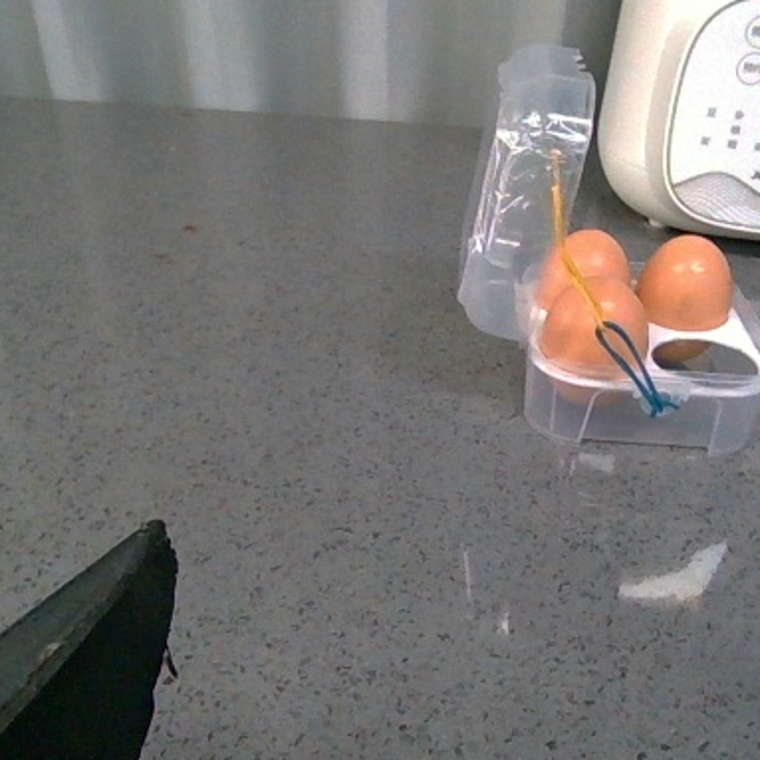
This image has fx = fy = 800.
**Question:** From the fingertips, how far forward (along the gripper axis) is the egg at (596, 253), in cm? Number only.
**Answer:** 24.5

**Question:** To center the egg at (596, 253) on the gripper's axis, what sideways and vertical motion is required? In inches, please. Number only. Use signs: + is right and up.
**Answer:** (+2.5, -2.0)

